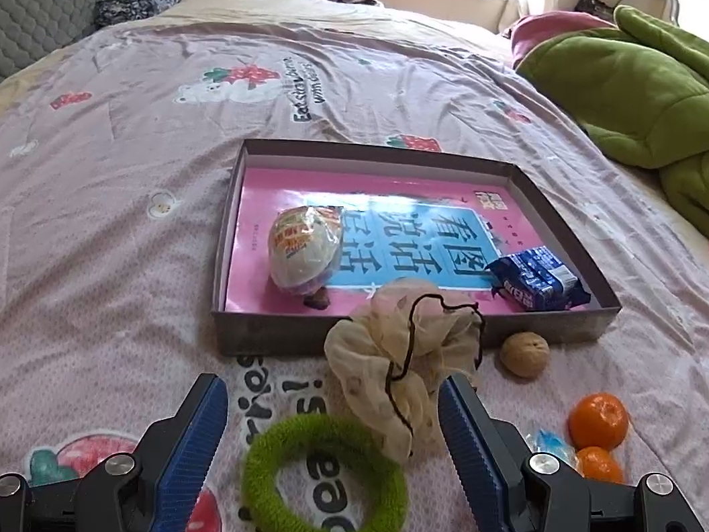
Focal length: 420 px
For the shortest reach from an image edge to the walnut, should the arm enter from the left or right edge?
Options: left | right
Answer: right
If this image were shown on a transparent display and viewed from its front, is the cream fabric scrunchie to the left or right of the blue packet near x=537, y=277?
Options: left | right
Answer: left
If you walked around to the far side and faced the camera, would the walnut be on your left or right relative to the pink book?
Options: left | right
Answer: left
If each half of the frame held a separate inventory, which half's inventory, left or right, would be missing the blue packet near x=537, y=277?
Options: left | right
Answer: left
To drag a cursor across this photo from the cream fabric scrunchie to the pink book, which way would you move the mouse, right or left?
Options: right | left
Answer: left
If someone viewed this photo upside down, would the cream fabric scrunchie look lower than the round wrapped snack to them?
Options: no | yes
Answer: no
